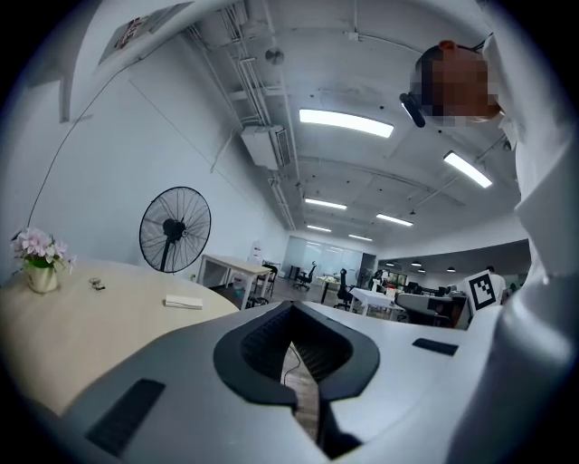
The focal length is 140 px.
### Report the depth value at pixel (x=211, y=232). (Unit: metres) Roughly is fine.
Roughly 2.23 m.

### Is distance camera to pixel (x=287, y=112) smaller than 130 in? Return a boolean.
True

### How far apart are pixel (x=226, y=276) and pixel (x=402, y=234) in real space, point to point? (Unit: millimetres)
Roughly 6901 mm.

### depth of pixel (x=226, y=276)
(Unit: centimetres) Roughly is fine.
Roughly 291 cm.

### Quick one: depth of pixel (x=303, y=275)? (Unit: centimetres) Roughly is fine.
Roughly 519 cm.

